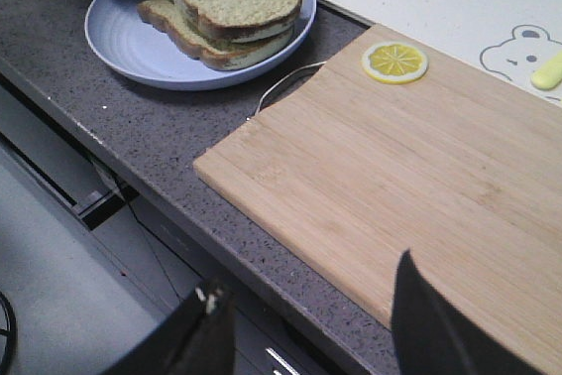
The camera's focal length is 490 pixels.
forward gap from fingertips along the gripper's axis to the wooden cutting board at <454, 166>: 249 mm
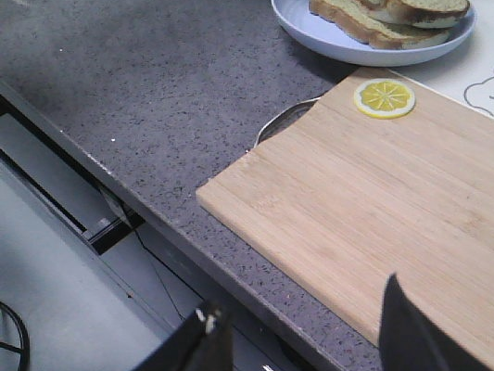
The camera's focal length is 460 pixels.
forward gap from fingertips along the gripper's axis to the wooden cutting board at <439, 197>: 247 mm
